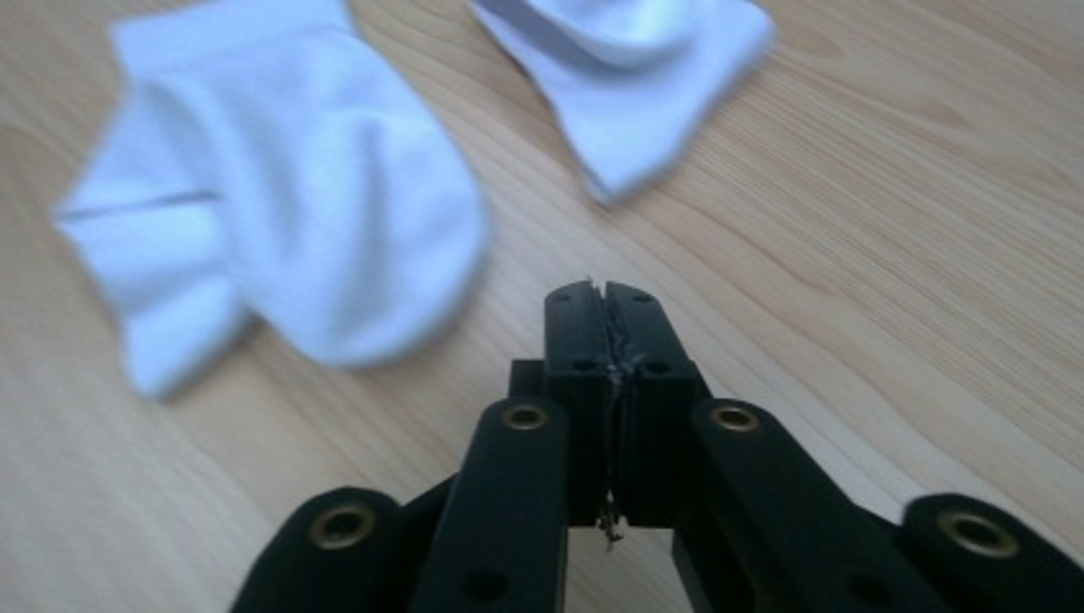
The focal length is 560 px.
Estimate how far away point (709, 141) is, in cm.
17.8
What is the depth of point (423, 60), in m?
0.187
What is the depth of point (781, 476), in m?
0.060
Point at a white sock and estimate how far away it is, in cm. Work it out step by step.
Position in the image: (277, 200)
Edge pixels: (59, 219), (458, 157)
Apparent span = √((458 − 59)² + (219 − 157)²) = 404 px
Actual span ≈ 10.7 cm
Depth = focal length × actual span / apparent span = 560 × 10.7 / 404 = 14.8 cm
